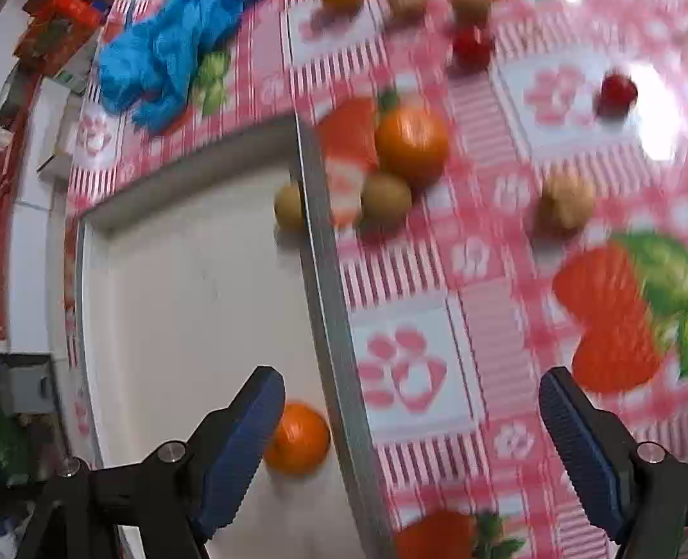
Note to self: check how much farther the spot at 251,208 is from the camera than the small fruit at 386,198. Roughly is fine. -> The depth gap between the small fruit at 386,198 and the farther spot at 251,208 is 0.05 m.
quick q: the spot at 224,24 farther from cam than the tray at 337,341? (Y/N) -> Y
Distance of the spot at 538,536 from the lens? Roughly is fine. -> The estimated depth of the spot at 538,536 from the camera is 0.16 m.
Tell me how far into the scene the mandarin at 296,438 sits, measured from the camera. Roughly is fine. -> Seen from the camera, the mandarin at 296,438 lies at a depth of 0.18 m.
